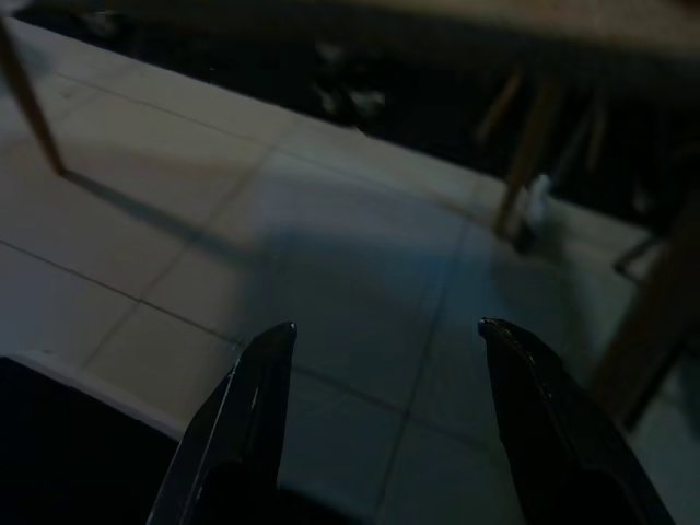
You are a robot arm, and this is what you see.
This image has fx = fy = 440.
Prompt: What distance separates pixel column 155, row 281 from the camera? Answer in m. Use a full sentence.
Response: In camera coordinates, pixel column 155, row 281 has a depth of 0.883 m.

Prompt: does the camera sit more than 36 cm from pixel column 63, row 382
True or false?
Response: true

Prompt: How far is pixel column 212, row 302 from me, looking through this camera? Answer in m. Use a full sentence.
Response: Relative to the camera, pixel column 212, row 302 sits at a depth of 0.870 m.

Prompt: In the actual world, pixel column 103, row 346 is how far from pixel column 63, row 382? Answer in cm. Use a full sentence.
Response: The estimated distance from pixel column 63, row 382 to pixel column 103, row 346 is 8.1 cm.

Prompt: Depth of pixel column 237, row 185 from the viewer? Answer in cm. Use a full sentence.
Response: Looking through the camera, pixel column 237, row 185 is about 108.0 cm away.

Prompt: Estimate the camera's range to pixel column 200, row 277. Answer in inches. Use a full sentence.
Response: The distance from the camera to pixel column 200, row 277 is 35.5 in.

